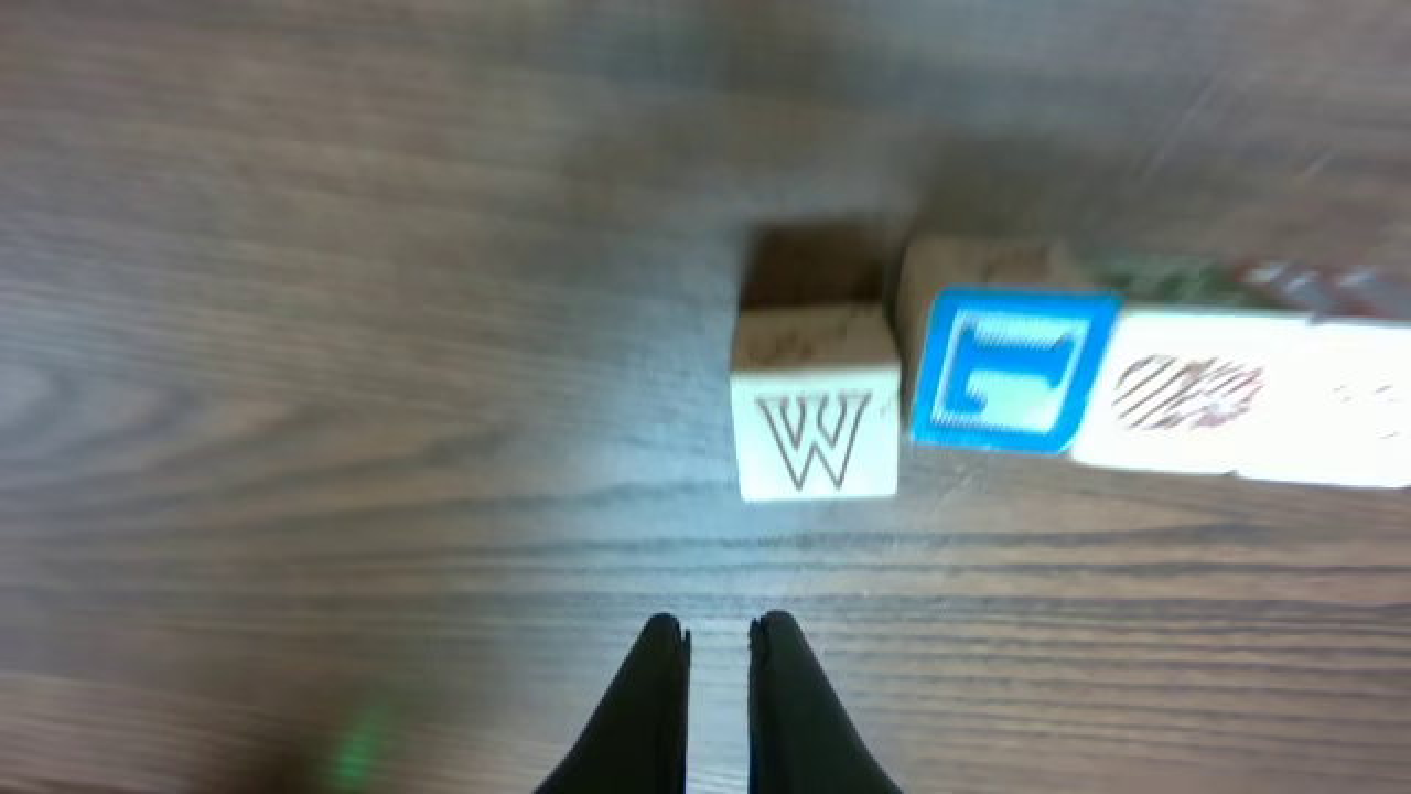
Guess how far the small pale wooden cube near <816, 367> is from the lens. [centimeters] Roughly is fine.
~13 cm

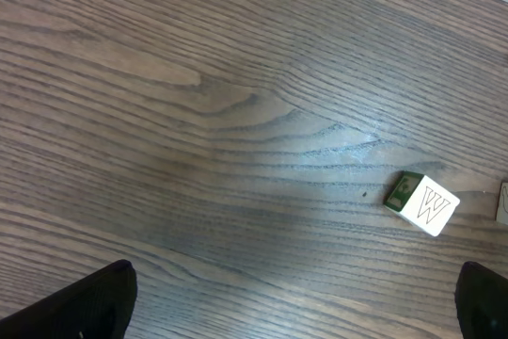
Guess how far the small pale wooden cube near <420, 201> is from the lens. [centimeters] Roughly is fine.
~20 cm

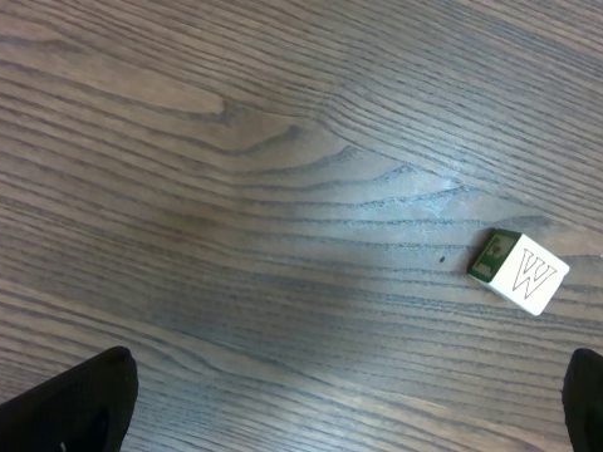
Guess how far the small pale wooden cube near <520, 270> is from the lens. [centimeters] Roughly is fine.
~20 cm

